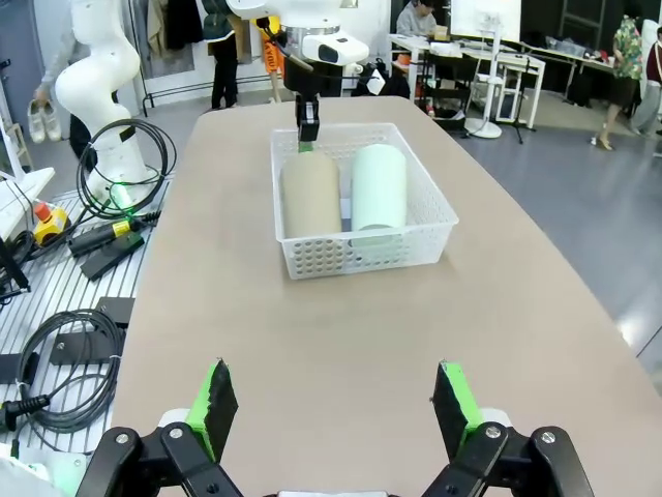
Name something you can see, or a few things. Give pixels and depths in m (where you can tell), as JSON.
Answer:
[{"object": "tan cup", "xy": [311, 191], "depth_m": 0.459}, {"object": "basket", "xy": [434, 222]}, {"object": "mint cup", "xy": [380, 186], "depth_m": 0.462}]

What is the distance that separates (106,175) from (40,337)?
420 mm

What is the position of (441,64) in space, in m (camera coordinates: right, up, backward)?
(0.817, 1.474, -2.481)

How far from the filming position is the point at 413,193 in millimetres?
539

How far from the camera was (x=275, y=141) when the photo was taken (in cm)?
58.4

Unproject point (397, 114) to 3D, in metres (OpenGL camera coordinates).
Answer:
(0.165, 0.370, -0.892)

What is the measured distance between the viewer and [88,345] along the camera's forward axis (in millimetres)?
527

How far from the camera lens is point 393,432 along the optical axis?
12.25 inches

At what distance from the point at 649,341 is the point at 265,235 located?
5.962ft

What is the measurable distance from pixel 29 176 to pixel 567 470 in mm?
1378

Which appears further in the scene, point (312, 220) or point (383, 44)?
point (383, 44)

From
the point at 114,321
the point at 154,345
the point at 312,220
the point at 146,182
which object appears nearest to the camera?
the point at 154,345

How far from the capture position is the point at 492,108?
9.724 ft

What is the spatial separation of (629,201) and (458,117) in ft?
5.012

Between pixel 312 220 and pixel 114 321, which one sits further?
pixel 114 321

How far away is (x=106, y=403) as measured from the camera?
1.518 feet

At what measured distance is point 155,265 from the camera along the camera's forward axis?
1.570ft

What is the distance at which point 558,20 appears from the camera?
10.965ft
